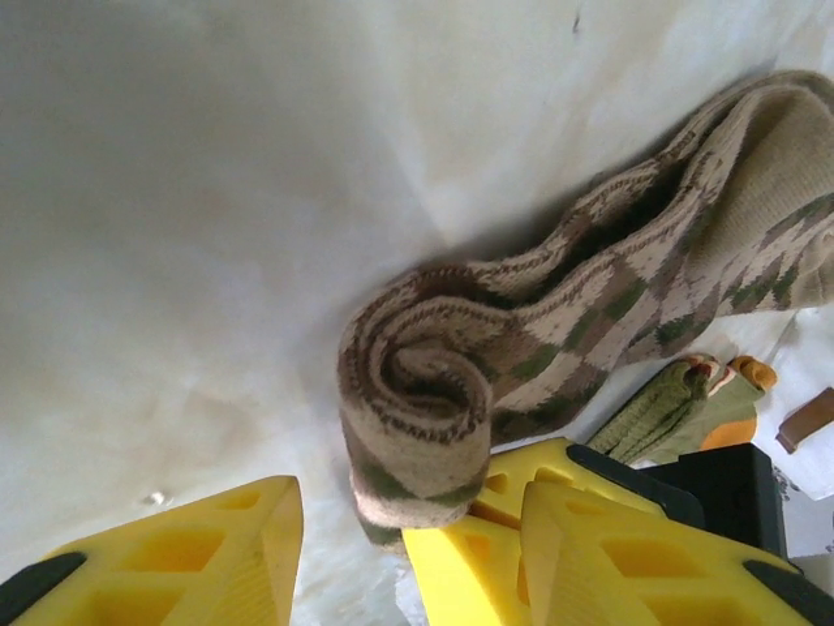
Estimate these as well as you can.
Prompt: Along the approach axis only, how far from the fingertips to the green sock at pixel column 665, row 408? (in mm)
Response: 116 mm

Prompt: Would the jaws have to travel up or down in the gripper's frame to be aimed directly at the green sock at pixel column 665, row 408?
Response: Down

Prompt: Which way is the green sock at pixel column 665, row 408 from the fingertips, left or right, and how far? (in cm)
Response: Right by 11.2 cm

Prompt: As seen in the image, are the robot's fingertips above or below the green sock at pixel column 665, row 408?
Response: Below

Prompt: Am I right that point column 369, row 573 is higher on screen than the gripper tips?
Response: No

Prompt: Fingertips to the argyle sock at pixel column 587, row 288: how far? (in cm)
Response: 5.6 cm

